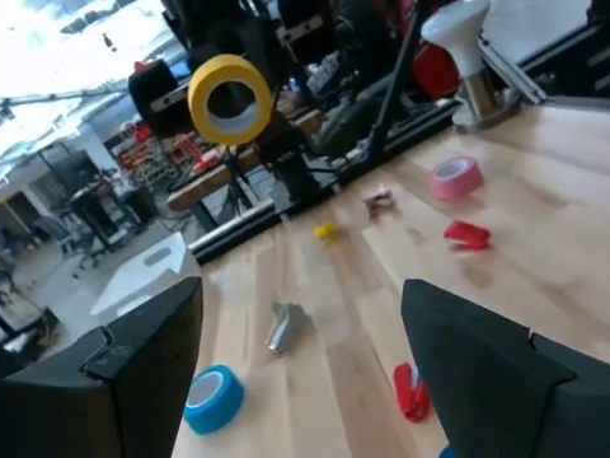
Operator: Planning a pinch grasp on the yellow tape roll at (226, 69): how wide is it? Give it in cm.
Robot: Approx. 6 centimetres
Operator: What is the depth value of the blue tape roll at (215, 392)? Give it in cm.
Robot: Approx. 38 centimetres
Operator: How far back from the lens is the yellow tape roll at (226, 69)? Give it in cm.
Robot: Approx. 29 centimetres
